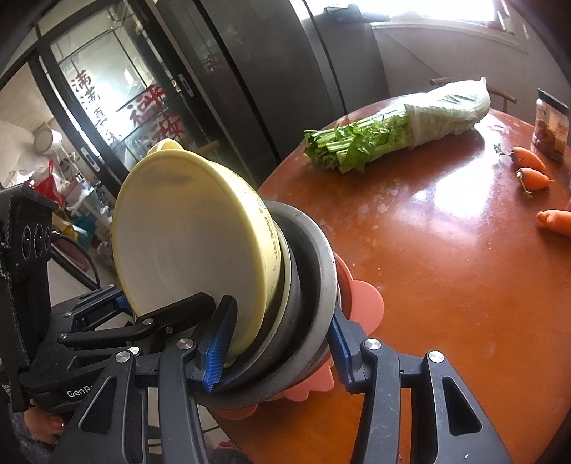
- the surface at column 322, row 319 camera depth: 9.6 centimetres
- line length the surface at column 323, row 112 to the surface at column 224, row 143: 96.3 centimetres
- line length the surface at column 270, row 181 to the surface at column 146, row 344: 31.7 centimetres
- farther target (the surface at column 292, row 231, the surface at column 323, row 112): the surface at column 323, row 112
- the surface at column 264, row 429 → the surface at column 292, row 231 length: 16.7 centimetres
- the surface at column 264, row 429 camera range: 13.8 centimetres
